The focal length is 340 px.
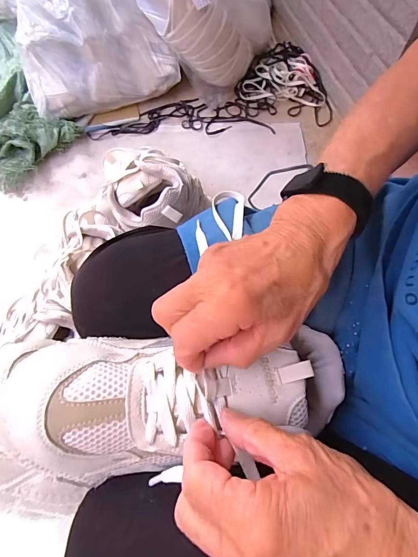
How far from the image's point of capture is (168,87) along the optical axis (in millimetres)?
902

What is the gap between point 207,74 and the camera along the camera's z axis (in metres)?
0.84

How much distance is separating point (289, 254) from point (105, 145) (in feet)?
2.78

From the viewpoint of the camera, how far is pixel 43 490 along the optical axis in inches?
11.68

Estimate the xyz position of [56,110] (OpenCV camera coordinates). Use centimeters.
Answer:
(-41.6, -46.0, 86.1)

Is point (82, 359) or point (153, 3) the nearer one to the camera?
point (82, 359)

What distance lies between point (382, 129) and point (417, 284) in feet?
0.37

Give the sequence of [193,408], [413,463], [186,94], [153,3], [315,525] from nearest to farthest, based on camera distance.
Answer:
[315,525]
[193,408]
[413,463]
[153,3]
[186,94]

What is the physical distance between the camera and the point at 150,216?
48.8 cm

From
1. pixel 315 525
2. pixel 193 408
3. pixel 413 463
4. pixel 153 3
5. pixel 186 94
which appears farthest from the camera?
pixel 186 94

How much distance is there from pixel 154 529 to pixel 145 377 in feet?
0.28

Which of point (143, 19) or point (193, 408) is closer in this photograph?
point (193, 408)

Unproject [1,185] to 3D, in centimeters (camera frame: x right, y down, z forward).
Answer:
(-54.4, -24.9, 86.1)

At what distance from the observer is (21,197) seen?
34.06 inches

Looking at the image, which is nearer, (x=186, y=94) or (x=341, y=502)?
(x=341, y=502)

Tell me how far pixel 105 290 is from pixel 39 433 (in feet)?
0.34

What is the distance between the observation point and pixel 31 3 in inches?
31.18

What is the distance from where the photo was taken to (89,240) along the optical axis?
0.55 m

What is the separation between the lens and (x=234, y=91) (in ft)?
3.00

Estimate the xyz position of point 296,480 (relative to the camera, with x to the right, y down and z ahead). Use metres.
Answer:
(0.042, 0.093, 0.182)

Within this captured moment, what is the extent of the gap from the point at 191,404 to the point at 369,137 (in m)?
0.22

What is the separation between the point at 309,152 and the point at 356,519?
80.9 centimetres

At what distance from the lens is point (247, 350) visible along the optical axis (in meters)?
0.22
